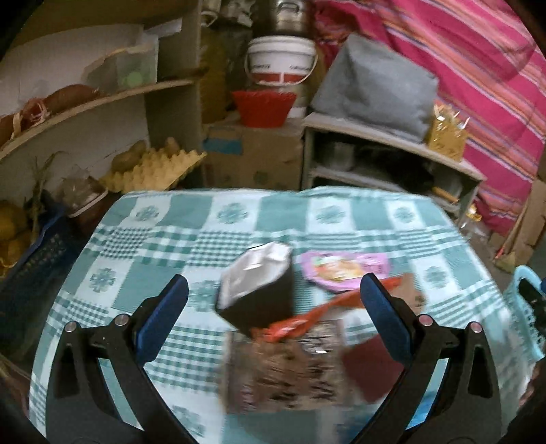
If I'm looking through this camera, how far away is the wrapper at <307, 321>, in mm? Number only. 157
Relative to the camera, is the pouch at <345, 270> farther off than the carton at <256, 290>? Yes
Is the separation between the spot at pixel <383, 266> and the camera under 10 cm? No
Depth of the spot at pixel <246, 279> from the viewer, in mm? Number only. 152
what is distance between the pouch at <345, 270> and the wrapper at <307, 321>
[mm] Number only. 96
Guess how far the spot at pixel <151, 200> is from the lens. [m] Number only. 0.351
